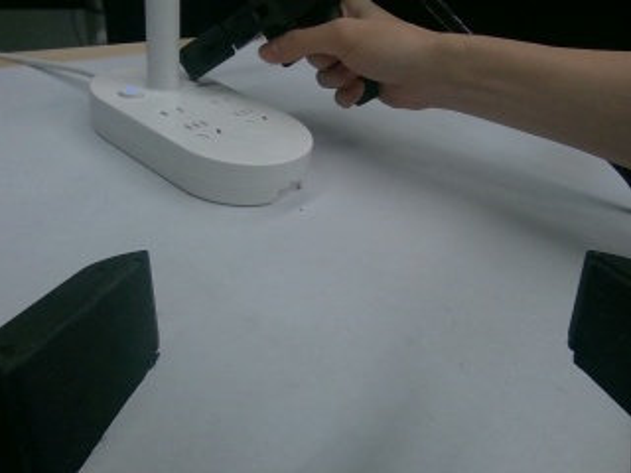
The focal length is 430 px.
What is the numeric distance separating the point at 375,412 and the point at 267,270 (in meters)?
0.09

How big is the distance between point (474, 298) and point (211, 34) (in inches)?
10.22

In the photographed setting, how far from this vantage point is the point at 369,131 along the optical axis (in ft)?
1.32

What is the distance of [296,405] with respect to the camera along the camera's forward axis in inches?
6.64

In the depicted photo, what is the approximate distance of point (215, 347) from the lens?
18.3 centimetres

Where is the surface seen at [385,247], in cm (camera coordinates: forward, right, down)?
(26.4, 4.3, 0.7)

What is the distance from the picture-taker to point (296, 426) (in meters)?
0.16

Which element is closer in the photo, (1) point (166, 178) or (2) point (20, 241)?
(2) point (20, 241)

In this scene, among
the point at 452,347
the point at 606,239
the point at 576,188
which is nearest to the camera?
the point at 452,347

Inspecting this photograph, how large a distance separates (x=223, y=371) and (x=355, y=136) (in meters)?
0.27

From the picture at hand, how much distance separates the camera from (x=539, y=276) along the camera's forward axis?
0.882ft

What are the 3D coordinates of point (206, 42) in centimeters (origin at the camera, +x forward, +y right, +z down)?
(31.8, -8.1, -14.4)

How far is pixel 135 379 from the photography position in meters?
0.08

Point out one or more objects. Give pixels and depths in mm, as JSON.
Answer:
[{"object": "small round button", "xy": [131, 93], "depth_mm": 295}]

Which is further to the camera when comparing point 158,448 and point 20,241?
point 20,241

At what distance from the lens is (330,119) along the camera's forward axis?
16.12 inches

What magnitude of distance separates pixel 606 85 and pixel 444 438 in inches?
9.38

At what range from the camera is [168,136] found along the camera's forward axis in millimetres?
260
